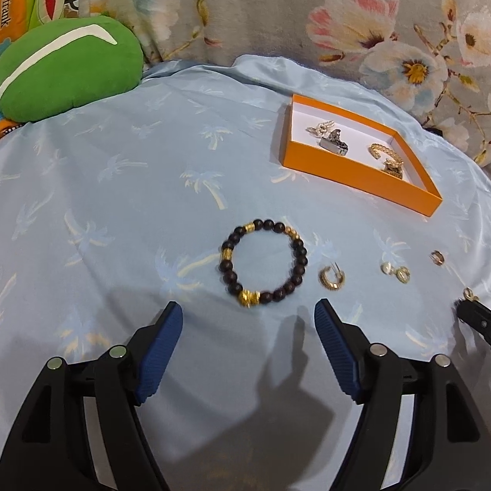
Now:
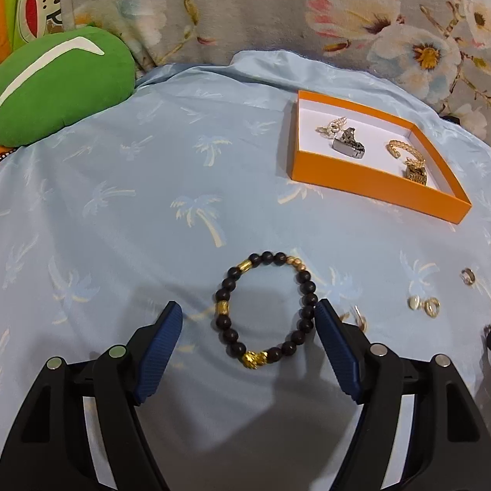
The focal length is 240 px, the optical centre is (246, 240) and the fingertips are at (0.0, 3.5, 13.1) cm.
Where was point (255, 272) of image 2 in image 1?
[257, 234]
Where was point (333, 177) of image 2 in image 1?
[319, 166]
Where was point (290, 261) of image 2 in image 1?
[287, 231]
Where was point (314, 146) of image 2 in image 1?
[304, 139]
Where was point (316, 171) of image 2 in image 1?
[304, 160]
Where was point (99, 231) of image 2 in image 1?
[115, 192]
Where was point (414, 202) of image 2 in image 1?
[389, 193]
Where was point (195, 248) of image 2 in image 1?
[202, 210]
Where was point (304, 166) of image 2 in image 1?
[295, 155]
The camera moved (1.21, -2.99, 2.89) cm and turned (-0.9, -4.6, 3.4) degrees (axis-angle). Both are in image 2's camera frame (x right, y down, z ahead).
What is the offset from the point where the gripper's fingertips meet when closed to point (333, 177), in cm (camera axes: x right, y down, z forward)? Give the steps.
Match in image 1: (319, 166)
Lens distortion: too large to triangulate
Estimated depth: about 19.5 cm
Right of the camera: about 7.6 cm
Down from the camera: about -5.5 cm
Offset = (right, down, depth) - fingertips = (7.6, -5.5, 19.5) - (0.0, 3.5, 13.1) = (7.6, -9.0, 6.4) cm
Would the fingertips close on that exact spot? no
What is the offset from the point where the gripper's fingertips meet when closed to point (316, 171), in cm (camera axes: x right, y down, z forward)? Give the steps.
Match in image 1: (304, 160)
Lens distortion: too large to triangulate
Estimated depth: about 19.5 cm
Right of the camera: about 6.0 cm
Down from the camera: about -5.9 cm
Offset = (right, down, depth) - fingertips = (6.0, -5.9, 19.5) - (0.0, 3.5, 13.1) = (6.0, -9.4, 6.4) cm
Would the fingertips close on that exact spot? no
